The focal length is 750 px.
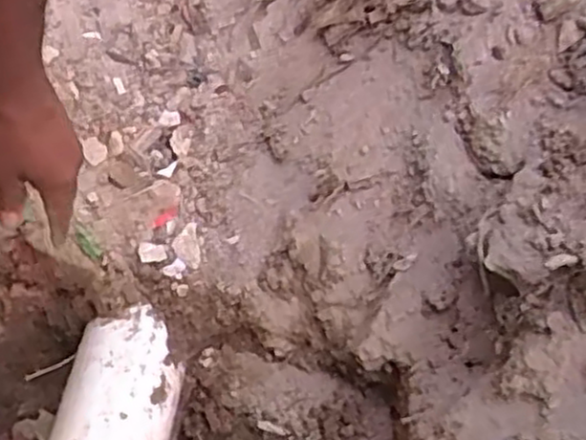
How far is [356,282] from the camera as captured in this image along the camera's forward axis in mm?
760

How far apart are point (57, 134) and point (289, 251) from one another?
30.7cm

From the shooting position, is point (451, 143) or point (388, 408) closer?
point (451, 143)

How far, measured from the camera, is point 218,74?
867 millimetres

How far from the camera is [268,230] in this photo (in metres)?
0.789

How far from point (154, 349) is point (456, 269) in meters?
0.313

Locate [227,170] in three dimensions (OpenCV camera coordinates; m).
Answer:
(-0.071, -0.053, 0.820)

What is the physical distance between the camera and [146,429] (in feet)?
2.396

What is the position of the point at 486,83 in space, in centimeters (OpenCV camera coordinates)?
(16.9, -11.9, 66.5)

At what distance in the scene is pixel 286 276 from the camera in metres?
0.782

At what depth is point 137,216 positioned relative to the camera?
2.618ft

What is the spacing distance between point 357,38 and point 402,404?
0.374m

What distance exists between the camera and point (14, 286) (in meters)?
0.811

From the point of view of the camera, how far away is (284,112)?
815 mm

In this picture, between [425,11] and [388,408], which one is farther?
[388,408]

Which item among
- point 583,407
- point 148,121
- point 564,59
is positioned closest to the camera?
point 583,407

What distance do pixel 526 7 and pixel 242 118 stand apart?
0.324 m

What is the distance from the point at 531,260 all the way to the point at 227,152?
14.25 inches

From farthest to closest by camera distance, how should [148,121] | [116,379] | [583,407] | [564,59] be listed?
[148,121] → [116,379] → [564,59] → [583,407]

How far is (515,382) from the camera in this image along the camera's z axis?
1.959 feet

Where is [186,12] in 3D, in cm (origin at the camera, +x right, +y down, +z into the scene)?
(-12.4, -24.1, 88.1)

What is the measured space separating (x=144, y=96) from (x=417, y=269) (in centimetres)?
36.4

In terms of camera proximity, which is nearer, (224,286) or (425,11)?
(425,11)
